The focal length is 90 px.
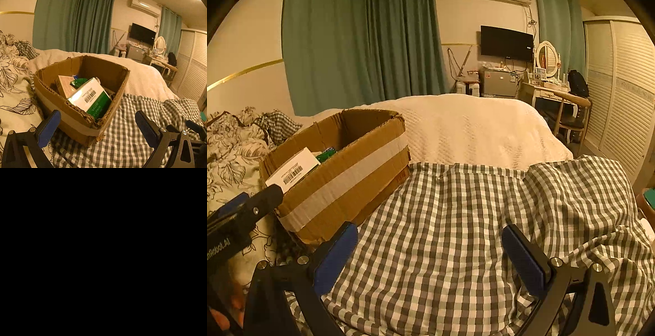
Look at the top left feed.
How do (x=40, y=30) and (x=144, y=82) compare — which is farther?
(x=40, y=30)

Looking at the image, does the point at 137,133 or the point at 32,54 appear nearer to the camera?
the point at 137,133

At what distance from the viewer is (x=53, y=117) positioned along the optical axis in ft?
0.265

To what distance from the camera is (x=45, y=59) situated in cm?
55.2

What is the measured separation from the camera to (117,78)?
1.193 ft

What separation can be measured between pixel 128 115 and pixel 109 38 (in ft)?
7.129

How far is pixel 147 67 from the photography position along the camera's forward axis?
735 mm

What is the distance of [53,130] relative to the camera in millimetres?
75

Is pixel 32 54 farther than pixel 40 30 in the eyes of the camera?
No

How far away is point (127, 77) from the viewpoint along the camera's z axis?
0.941 feet

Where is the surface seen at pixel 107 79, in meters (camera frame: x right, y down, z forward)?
(0.018, -0.018, 0.386)

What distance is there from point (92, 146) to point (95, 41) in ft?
7.751

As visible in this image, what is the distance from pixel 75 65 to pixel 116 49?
5.802 feet

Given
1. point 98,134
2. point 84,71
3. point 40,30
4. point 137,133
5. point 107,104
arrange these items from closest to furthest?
point 98,134, point 107,104, point 137,133, point 84,71, point 40,30

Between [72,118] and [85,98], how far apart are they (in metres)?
0.047

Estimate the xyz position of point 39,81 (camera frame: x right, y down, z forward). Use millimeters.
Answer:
(-154, -7, 174)

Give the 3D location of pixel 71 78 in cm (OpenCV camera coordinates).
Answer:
(-11.4, -2.1, 30.2)

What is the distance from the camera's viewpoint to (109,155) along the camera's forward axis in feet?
0.618

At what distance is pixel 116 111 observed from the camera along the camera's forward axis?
33.0 centimetres

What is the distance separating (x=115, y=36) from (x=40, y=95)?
2341mm

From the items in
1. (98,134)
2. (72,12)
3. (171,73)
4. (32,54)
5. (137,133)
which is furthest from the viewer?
(171,73)

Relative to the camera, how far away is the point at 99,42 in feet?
7.113

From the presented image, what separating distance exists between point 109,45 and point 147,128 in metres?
2.373
